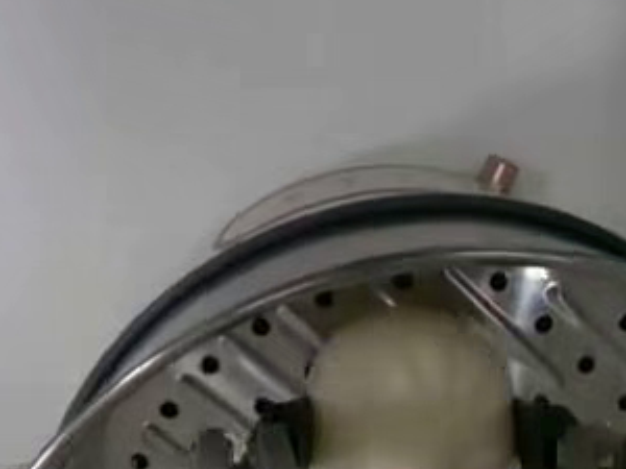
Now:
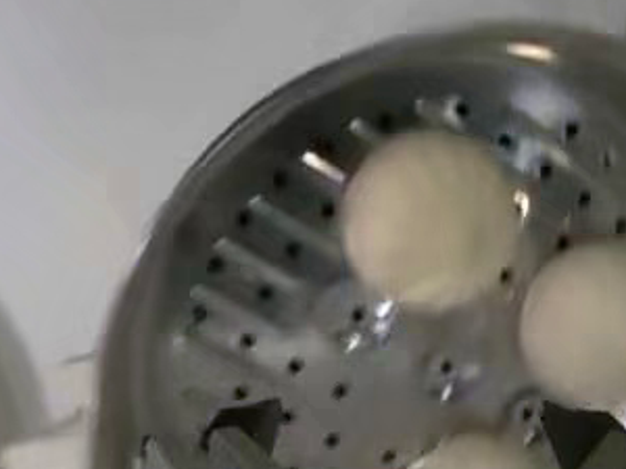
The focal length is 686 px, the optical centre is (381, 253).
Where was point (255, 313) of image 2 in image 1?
out of view
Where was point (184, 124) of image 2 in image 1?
[191, 185]
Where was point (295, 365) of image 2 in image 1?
out of view
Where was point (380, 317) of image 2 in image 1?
out of view
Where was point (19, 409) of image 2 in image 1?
out of view
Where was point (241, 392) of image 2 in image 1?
out of view
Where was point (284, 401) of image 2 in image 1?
out of view
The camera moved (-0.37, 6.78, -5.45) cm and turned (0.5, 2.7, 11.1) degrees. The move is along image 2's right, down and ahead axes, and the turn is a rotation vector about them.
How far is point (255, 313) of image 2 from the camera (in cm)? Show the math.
Match in image 1: out of view, so can't triangulate
Depth by eye ≈ 30.1 cm
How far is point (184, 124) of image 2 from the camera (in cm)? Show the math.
Match in image 1: (191, 185)
Lens distortion: small
Without the rotation = (191, 185) rotated by (-0.5, -2.7, -11.1) degrees = (147, 232)
Parallax in y = 232 - 124 = 108 px
Pixels from centre = 232 - 253 = -21 px
Depth = (focal length · move down - pixels from centre · move ahead) / parallax = (686 · 6.78 - (-21) · (-5.45)) / 108 = (4651.08 - 114.45) / 108 = 4536.63 / 108 = 42.0 cm
